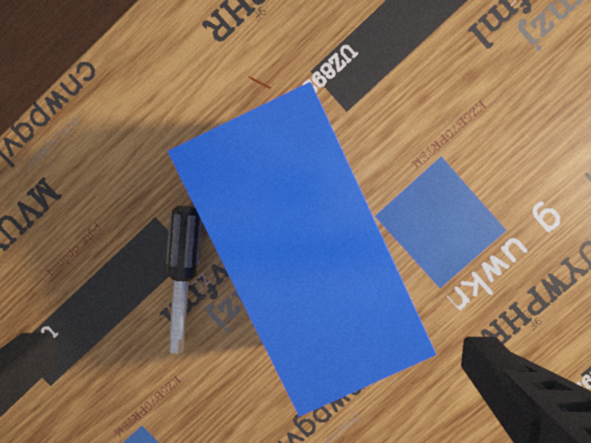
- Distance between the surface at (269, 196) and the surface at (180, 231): 0.10m
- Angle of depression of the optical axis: 85°
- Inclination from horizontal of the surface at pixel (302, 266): 0°
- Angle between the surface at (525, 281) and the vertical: 90°
